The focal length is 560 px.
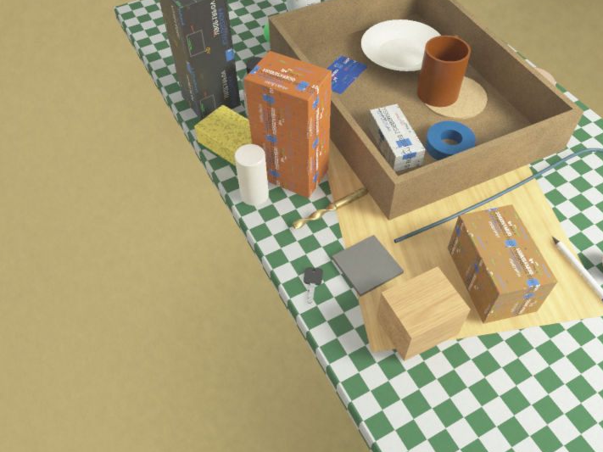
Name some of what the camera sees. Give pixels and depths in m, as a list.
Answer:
- mug (440, 74): 0.825 m
- cylinder (252, 174): 0.719 m
- box (499, 264): 0.625 m

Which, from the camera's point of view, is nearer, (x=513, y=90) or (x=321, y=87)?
(x=321, y=87)

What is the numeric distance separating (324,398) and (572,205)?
2.574 ft

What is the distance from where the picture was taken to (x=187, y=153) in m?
1.817

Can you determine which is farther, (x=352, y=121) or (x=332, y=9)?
(x=332, y=9)

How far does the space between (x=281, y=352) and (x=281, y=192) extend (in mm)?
718

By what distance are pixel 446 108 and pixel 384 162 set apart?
222 mm

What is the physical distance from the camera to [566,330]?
2.152 feet

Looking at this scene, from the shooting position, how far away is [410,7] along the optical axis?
1013mm

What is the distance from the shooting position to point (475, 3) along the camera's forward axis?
2295mm

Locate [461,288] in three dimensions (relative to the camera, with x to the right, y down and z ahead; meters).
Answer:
(0.198, 0.077, 0.690)

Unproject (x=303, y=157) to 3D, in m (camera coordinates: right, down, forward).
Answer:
(0.002, -0.088, 0.715)

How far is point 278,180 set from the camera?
0.780 metres

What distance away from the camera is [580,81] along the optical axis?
1.997 meters

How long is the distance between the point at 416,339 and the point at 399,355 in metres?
0.052

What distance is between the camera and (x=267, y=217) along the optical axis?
0.760 metres

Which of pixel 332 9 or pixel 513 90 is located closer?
pixel 513 90

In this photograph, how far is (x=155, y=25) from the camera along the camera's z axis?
1027 millimetres
